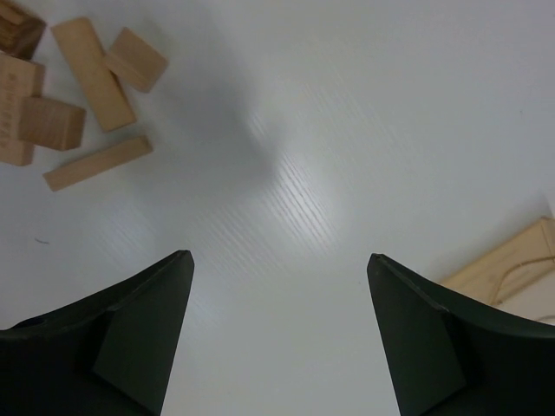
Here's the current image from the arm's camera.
1. Which of the chunky block at pixel (53, 123) or the narrow block at pixel (75, 36) has the larger y coordinate if y increases downward in the image?
The chunky block.
2. To drag a selection box from the center of the narrow block at pixel (75, 36) to the center of the chunky block at pixel (53, 123) in top-origin pixel coordinates, would the y displacement be positive or negative?
Positive.
3. Reading the camera's view from left to right, is the gripper reached before the chunky block at pixel (53, 123)?
No.
